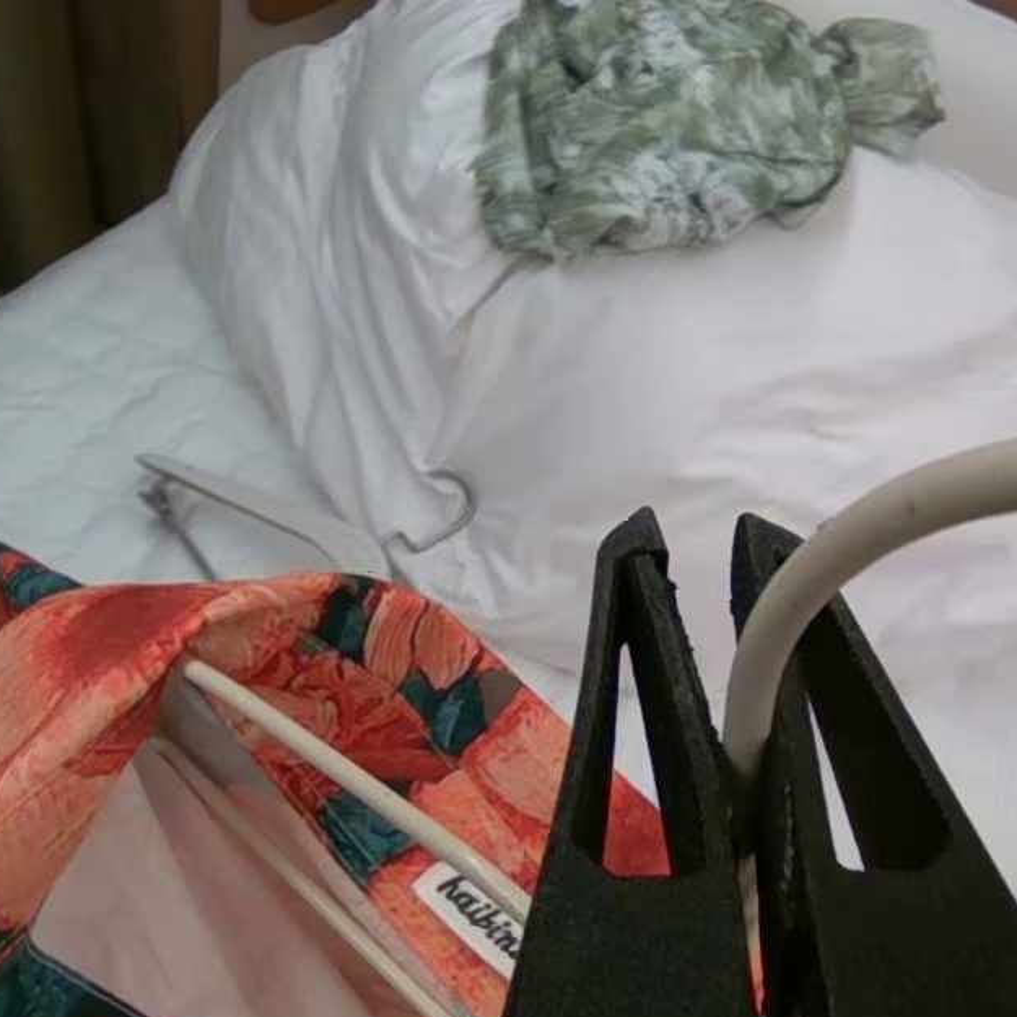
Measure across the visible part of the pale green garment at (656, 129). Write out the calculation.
Physical span ≈ 40.1 cm
Opposite edges: (487, 129), (925, 129)
Span in the image = 925 − 487 = 438 px
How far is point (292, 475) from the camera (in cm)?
104.3
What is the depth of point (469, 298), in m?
0.901
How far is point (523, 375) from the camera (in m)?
0.902
